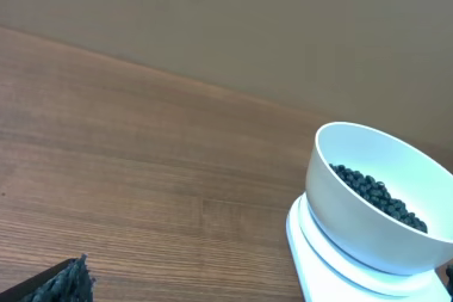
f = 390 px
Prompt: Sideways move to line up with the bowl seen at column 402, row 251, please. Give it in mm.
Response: right: 91

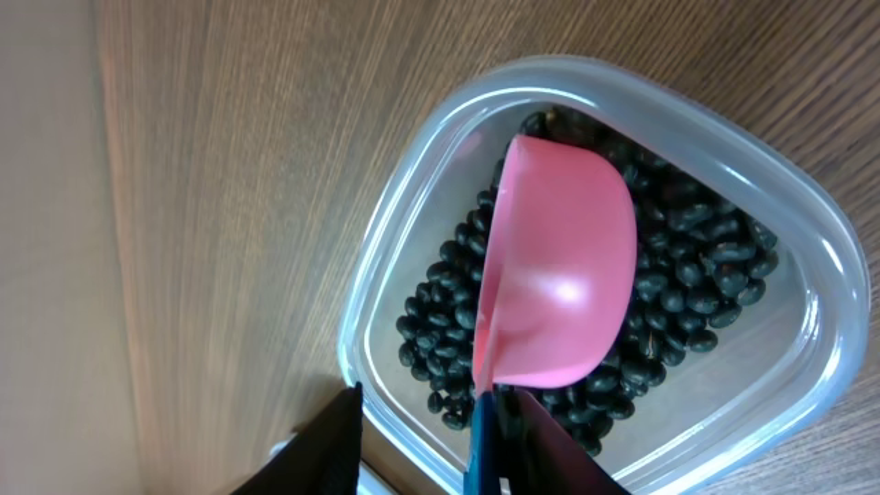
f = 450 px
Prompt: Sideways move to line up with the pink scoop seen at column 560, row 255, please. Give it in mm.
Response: right: 34

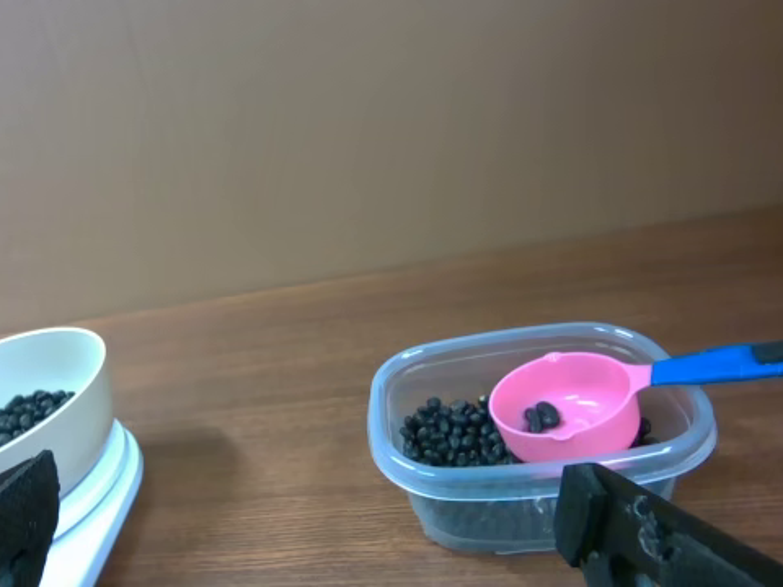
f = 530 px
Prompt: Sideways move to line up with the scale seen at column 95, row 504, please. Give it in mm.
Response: left: 139

